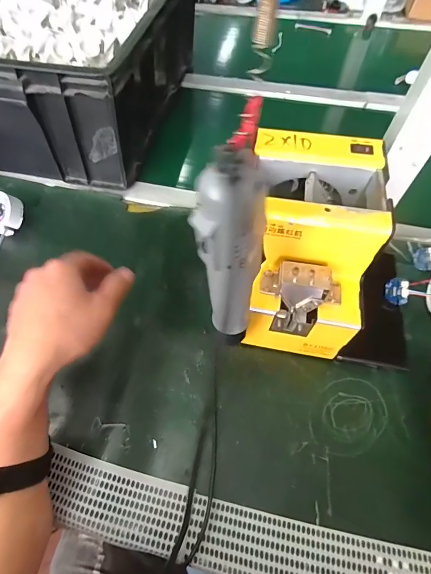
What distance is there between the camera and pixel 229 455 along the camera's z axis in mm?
329

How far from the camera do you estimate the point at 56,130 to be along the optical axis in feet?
1.540

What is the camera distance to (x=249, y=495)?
1.025 ft

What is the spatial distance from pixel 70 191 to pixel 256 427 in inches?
17.01

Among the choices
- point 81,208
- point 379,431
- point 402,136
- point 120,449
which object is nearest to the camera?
point 120,449

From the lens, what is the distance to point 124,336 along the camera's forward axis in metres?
0.387

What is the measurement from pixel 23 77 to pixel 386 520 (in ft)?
1.956

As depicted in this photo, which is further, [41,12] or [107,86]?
[41,12]

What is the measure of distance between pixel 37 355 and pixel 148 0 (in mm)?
535

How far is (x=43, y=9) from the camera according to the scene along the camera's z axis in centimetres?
50.7

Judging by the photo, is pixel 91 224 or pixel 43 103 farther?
pixel 91 224

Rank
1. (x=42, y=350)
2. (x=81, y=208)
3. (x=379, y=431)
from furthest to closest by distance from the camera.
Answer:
(x=81, y=208) > (x=379, y=431) > (x=42, y=350)

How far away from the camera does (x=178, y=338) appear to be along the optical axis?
399mm

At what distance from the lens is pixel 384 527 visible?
31.1 cm

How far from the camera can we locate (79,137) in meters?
0.464

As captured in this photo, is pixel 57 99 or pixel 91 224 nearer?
pixel 57 99

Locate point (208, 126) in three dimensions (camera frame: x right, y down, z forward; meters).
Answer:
(-0.026, -0.386, 0.889)

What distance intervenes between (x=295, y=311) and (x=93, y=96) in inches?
13.41

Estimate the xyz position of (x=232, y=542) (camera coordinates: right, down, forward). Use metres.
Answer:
(0.013, 0.222, 0.297)

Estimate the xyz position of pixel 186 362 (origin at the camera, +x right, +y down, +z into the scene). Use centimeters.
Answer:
(-3.5, 8.4, 38.5)

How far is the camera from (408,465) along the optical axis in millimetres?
344

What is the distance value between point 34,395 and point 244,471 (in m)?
0.201

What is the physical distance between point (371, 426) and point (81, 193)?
0.487 meters
